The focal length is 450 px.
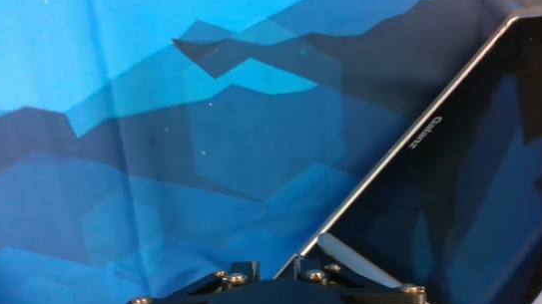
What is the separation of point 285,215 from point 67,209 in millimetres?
213

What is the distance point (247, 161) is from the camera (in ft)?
1.506

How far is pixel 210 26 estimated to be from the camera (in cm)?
42.3

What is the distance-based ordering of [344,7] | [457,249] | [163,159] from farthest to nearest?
[344,7] → [163,159] → [457,249]

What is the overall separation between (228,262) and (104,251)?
121 millimetres

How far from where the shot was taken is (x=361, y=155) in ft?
1.660

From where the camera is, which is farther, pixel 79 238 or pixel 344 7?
pixel 344 7

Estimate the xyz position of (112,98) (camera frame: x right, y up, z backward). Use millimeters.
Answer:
(-140, 48, -403)

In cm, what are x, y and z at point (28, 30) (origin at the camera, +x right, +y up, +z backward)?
(-19.7, 9.9, -37.2)

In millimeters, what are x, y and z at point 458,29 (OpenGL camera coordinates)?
(219, 143, -524)

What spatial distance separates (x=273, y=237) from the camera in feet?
1.587

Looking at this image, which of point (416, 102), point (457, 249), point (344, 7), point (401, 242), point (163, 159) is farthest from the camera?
point (416, 102)

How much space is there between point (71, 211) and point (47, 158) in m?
0.051

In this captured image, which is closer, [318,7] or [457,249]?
[457,249]

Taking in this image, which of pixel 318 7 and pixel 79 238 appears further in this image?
pixel 318 7

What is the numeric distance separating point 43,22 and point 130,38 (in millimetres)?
68

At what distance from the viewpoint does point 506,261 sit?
0.307 meters

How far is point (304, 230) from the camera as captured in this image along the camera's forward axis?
1.627 feet

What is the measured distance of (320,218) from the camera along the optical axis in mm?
501

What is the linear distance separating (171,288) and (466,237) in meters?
0.276

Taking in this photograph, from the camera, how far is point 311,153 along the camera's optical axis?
48.3 centimetres

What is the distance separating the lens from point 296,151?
47.7cm
